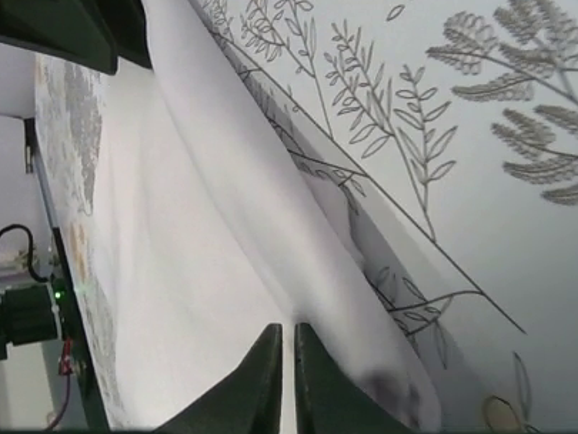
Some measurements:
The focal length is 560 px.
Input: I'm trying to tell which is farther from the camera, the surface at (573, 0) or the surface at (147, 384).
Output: the surface at (147, 384)
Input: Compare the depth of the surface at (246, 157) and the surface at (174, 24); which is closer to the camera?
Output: the surface at (246, 157)
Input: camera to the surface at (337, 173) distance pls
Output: 145 millimetres
